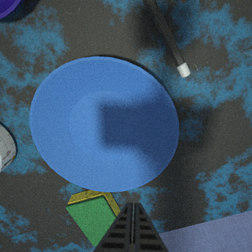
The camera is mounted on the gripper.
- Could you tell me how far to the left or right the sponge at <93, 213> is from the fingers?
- In the left-right direction, the sponge at <93, 213> is displaced from the claw by 62 mm to the left.
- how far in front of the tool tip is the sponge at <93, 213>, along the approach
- To be level with the sponge at <93, 213>, the gripper must still advance 100 mm.
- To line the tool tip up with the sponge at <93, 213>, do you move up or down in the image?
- To be aimed dead at the sponge at <93, 213>, I should move in my camera view down.
